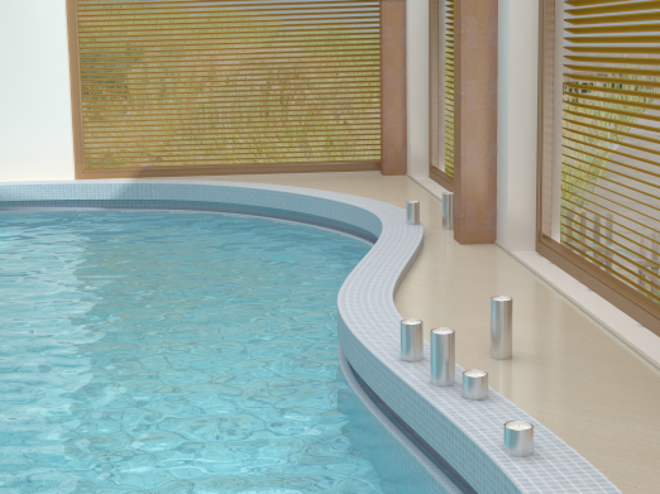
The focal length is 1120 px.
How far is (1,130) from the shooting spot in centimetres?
1419

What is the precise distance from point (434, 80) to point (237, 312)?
6.33 meters

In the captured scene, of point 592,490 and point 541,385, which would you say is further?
point 541,385

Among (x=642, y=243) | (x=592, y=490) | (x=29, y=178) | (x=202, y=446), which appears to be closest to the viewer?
(x=592, y=490)

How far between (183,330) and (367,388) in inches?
71.5

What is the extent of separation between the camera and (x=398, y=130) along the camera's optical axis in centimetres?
1429

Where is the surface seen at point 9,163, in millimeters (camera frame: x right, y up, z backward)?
(-4173, 1087, -14277)

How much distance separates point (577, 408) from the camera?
532cm

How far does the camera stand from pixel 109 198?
1356 cm

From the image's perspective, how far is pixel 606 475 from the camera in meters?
4.52

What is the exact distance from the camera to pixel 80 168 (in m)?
14.5

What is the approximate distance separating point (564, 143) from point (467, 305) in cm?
1171

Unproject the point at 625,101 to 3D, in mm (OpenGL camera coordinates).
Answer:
(1936, 963, -7630)

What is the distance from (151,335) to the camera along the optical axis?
7655 millimetres

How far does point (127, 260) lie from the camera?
10336 mm

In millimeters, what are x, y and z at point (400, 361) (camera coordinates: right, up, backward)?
(351, -584, -5788)

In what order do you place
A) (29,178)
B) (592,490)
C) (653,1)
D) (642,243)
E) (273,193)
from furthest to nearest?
(642,243)
(29,178)
(273,193)
(653,1)
(592,490)

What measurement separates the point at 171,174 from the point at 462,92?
623 cm

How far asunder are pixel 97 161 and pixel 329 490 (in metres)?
20.4

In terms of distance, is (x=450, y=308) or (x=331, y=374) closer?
(x=331, y=374)

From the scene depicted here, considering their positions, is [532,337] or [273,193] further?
[273,193]

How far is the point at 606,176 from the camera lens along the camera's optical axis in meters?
18.2

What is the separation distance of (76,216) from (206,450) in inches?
319
